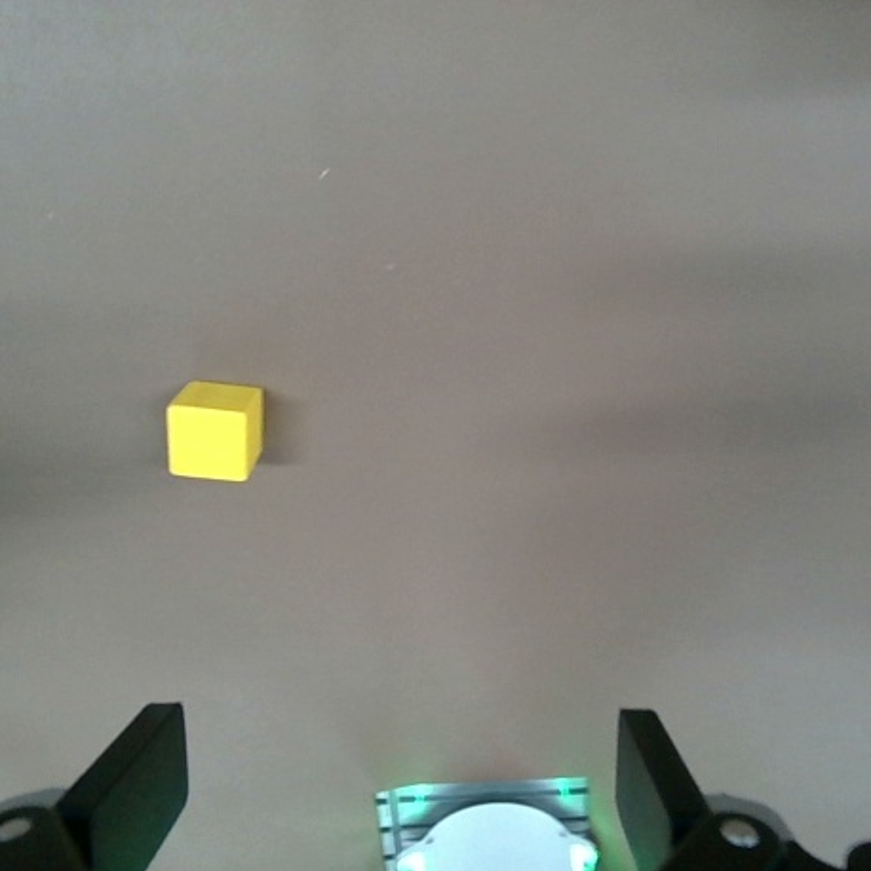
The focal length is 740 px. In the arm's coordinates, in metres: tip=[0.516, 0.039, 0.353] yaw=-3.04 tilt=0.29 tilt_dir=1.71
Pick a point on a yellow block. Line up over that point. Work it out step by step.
Yellow block: at (213, 430)
Spot straight below the gripper: (429, 334)
Gap right in the image ≈ -0.137 m
Gap up in the image ≈ -0.048 m
Image right, in the arm's axes = (cos(yaw), sin(yaw)) = (cos(-3.04), sin(-3.04)) = (-0.995, -0.101)
Image up, in the arm's axes = (-sin(yaw), cos(yaw)) = (0.101, -0.995)
Move = gap right · image right + gap up · image up = -0.137 · (-0.995, -0.101) + (-0.048) · (0.101, -0.995) = (0.131, 0.062) m
New position = tip + move = (0.516, 0.039) + (0.131, 0.062) = (0.647, 0.101) m
Length of the move = √(0.131² + 0.062²) = 0.145 m
Lined up to begin with (within 0.02 m)? 0.145 ≥ 0.02, so no
